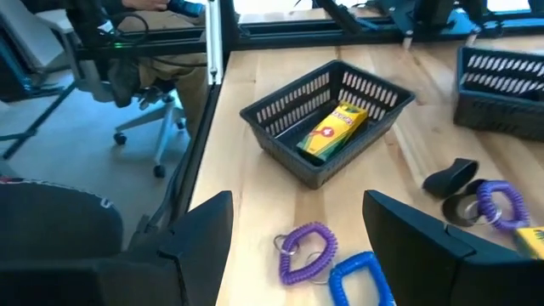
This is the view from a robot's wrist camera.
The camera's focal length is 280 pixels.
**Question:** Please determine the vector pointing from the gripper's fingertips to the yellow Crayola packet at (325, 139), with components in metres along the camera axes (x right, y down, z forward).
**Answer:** 0.042, -0.032, 0.195

